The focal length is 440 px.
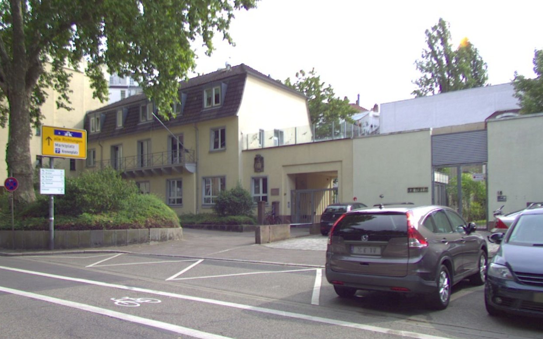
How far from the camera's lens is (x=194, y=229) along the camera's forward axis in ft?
84.9

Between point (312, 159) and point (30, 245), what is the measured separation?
15946mm

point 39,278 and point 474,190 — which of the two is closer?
point 39,278

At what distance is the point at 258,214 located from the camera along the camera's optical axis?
2567 centimetres

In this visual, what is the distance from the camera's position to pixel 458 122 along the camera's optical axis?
52734 mm

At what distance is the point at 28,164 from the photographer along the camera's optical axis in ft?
66.6

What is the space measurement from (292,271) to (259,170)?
16.8m

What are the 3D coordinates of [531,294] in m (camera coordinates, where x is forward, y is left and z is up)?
(6.00, -3.26, -1.56)

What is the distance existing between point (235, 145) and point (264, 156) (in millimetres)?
2205

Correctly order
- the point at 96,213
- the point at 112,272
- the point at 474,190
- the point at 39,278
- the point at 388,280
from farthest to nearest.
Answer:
1. the point at 474,190
2. the point at 96,213
3. the point at 112,272
4. the point at 39,278
5. the point at 388,280

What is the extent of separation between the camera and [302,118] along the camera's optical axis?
36.6m

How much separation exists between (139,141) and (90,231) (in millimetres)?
17743

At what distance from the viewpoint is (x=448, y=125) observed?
175 ft

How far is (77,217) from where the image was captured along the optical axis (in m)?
18.3

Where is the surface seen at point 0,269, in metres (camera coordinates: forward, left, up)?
(12.14, 8.24, -2.92)

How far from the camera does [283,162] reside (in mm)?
27366

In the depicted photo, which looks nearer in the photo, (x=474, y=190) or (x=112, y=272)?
(x=112, y=272)

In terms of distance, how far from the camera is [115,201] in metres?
18.8

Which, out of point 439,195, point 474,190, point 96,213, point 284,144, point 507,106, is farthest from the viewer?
point 507,106

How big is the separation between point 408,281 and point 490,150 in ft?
54.5

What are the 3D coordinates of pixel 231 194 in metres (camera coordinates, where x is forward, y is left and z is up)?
(26.20, 2.40, -1.46)

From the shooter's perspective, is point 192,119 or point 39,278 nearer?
point 39,278

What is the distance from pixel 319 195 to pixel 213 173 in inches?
297
